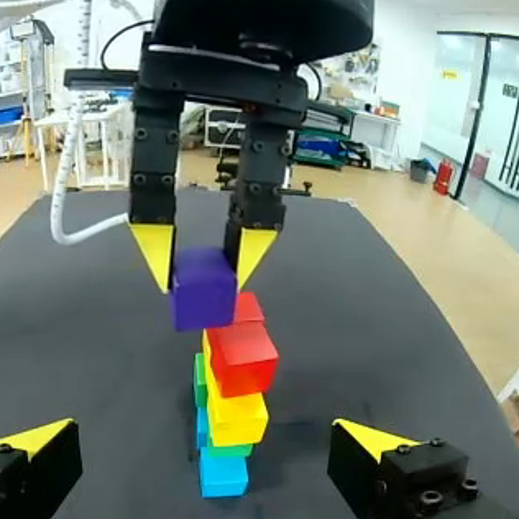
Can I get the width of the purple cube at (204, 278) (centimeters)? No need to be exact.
Roughly 3 centimeters.
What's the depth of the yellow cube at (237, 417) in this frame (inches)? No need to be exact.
Roughly 8 inches.
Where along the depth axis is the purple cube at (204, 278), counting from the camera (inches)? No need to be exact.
Roughly 7 inches.
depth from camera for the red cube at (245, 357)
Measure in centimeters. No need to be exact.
Roughly 19 centimeters.
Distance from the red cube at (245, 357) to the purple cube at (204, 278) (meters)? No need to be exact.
Roughly 0.05 meters.
